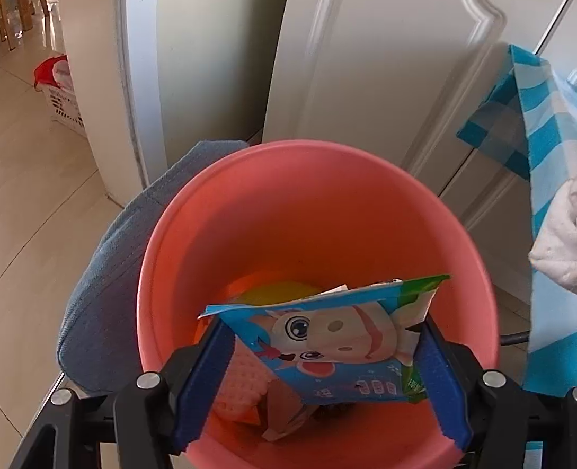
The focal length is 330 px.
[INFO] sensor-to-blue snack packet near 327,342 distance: 11 centimetres
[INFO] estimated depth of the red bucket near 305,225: 28 centimetres
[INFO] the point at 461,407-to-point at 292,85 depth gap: 52 centimetres
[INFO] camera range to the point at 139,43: 33 centimetres
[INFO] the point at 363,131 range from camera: 58 centimetres
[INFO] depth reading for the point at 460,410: 6 centimetres
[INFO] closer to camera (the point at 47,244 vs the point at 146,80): the point at 146,80
